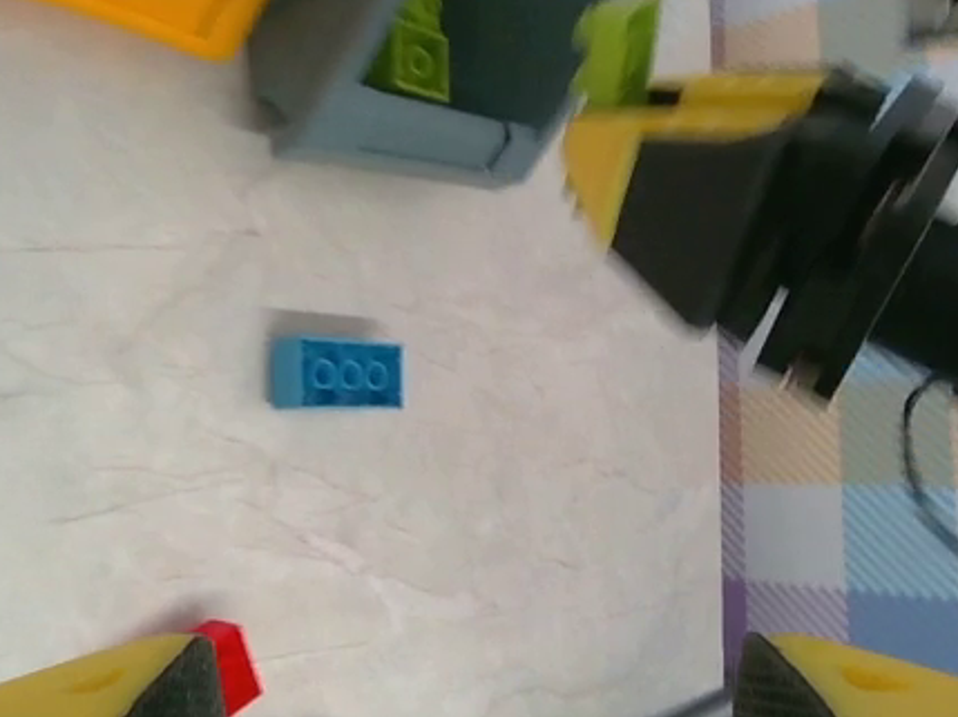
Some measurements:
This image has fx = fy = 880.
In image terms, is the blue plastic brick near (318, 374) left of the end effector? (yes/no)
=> yes
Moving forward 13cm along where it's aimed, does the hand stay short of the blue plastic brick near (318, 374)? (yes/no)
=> yes
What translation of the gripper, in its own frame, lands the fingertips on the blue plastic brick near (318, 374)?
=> 6.9cm to the left, 11.0cm down, 28.1cm forward
